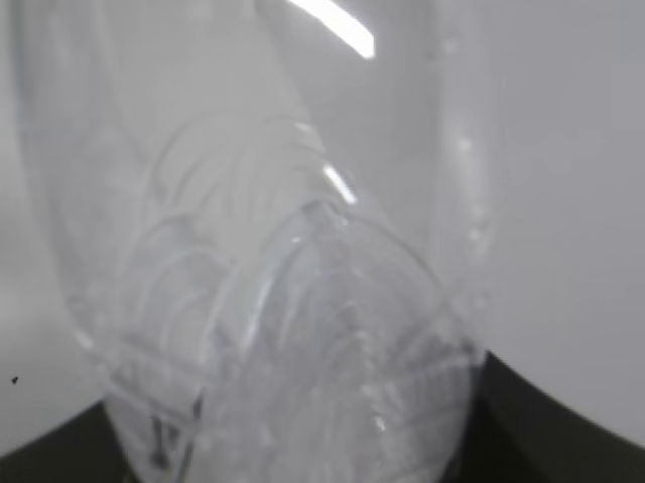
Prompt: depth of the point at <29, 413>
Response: Approx. 19.3 cm

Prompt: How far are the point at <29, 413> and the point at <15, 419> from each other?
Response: Approx. 0.6 cm

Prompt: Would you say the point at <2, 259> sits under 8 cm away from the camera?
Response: Nope

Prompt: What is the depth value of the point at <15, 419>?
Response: Approx. 18.7 cm

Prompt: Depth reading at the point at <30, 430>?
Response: Approx. 19.2 cm

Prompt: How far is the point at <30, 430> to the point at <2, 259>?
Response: Approx. 6.7 cm

